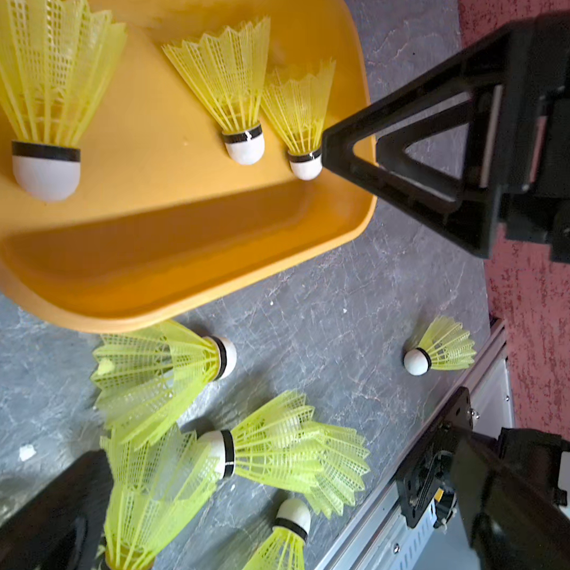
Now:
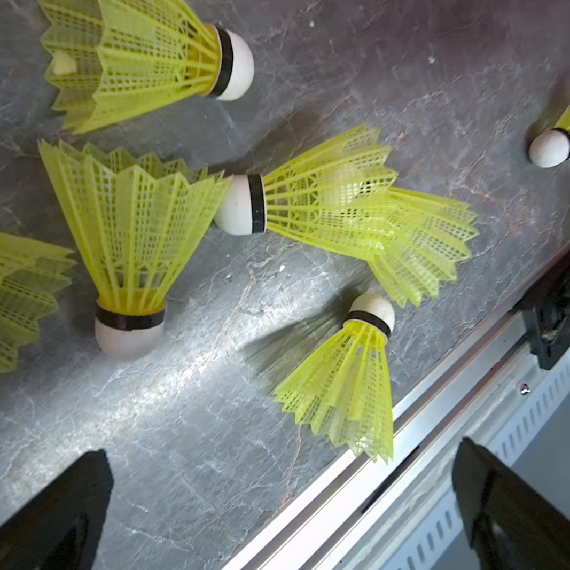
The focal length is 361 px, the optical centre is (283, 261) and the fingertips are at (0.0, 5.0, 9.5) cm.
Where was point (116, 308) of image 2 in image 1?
out of view
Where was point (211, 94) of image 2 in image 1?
[209, 382]
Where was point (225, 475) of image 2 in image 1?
out of view
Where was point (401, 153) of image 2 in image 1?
[321, 379]
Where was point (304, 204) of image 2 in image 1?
[261, 451]
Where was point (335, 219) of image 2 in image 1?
[282, 461]
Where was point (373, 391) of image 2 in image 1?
out of view
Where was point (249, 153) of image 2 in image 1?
[221, 403]
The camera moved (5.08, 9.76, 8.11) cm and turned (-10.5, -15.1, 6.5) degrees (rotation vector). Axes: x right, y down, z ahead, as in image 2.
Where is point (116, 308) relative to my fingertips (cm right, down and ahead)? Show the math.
Match in image 1: out of view, so can't triangulate
Estimated depth ≈ 13.7 cm
Right of the camera = (x - centre x) * depth / focal length = (116 - 283) * 13.7 / 361 = -6.3 cm
Down from the camera = (y - centre y) * depth / focal length = (308 - 261) * 13.7 / 361 = 1.8 cm
Offset = (right, down, depth) - fingertips = (-6.3, 1.8, 13.7) - (0.0, 5.0, 9.5) = (-6.3, -3.2, 4.2) cm
Would the fingertips close on that exact spot? no
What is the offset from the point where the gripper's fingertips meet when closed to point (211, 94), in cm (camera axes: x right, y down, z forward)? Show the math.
Match in image 1: (209, 382)
Lens distortion: small, but non-square pixels can throw off triangulation
Estimated depth ≈ 15.8 cm
Right of the camera ≈ -3.1 cm
Down from the camera ≈ -6.9 cm
Offset = (right, down, depth) - fingertips = (-3.1, -6.9, 15.8) - (0.0, 5.0, 9.5) = (-3.1, -11.9, 6.3) cm
Would the fingertips close on that exact spot? no
